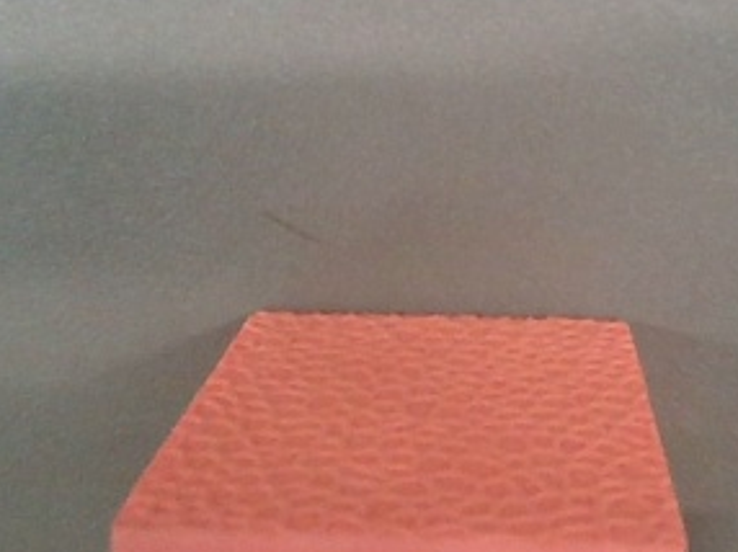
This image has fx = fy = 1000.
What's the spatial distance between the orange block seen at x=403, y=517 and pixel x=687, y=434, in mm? 70
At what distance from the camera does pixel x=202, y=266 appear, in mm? 160
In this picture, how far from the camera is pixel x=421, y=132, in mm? 147
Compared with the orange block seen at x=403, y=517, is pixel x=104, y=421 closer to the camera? Nope.
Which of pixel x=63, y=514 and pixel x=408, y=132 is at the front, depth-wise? pixel x=408, y=132
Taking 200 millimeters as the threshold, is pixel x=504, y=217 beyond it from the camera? Nope.
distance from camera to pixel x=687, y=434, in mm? 157
